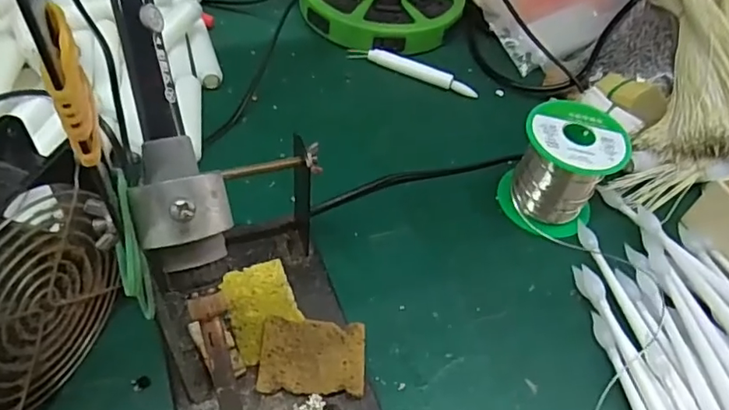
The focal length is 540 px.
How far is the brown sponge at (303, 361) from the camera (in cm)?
29.2
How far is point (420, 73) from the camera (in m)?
0.473
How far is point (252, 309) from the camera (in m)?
0.305
